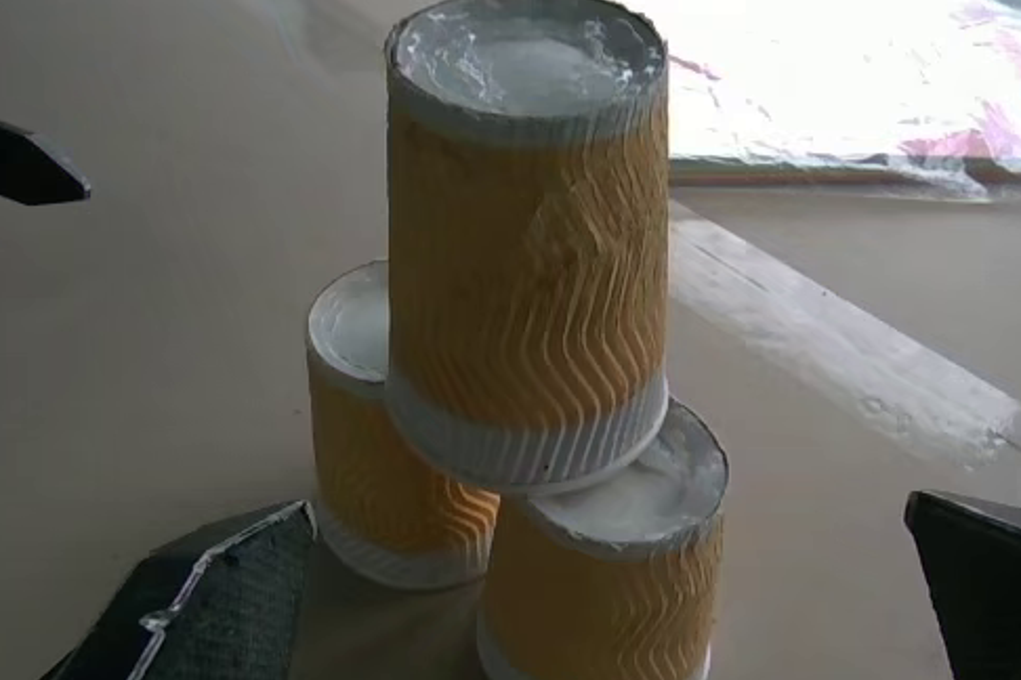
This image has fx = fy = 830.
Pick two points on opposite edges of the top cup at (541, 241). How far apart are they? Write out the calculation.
True span ≈ 5.9 cm
Edge pixels: (389, 241), (667, 241)
Span in pixels = 667 − 389 = 278 px
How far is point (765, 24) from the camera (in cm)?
54.1
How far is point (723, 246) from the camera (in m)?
0.40
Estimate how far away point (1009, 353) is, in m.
0.36
